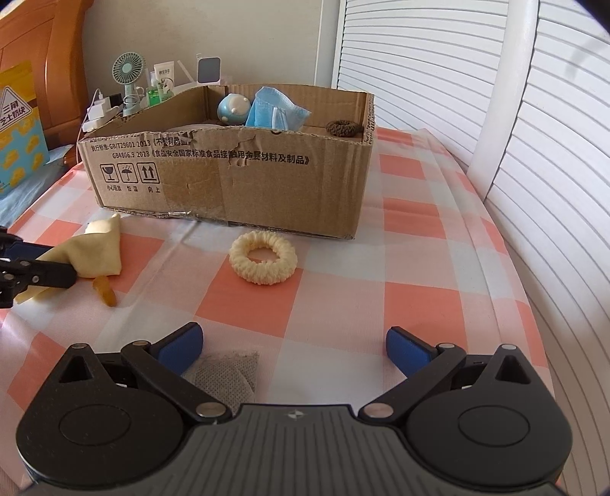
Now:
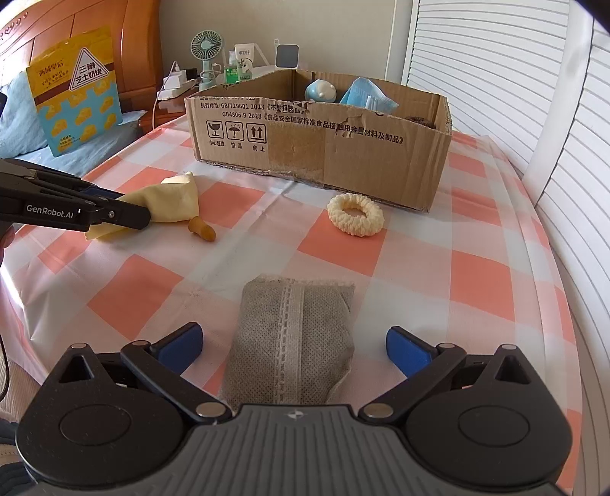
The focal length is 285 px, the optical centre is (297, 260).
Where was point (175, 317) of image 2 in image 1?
hidden
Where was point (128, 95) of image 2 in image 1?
[54, 131]
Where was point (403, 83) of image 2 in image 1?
[332, 84]
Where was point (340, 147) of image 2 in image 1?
[237, 178]
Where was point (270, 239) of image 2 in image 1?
[166, 303]
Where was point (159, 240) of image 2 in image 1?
[61, 314]
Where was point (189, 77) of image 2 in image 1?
[113, 104]
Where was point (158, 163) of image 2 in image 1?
[65, 214]
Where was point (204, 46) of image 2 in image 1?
[125, 70]
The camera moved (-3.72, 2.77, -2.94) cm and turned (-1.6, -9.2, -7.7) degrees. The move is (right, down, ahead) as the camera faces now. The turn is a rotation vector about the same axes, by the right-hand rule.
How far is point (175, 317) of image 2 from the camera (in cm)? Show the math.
Match in image 1: hidden, so can't triangulate
Depth by eye ≈ 15.5 cm
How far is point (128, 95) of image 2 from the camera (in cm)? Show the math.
Match in image 1: (54, 131)
Lens distortion: too large to triangulate
Depth by eye ≈ 67.6 cm
